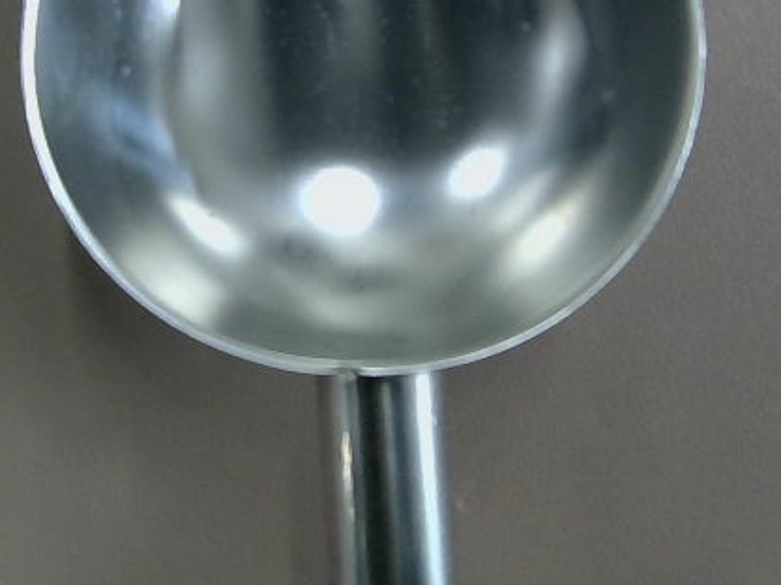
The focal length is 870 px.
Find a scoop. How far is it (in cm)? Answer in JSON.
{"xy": [366, 32], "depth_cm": 15.5}
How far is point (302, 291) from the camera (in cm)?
13.6
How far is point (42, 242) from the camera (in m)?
0.172
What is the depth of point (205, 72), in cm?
15.1
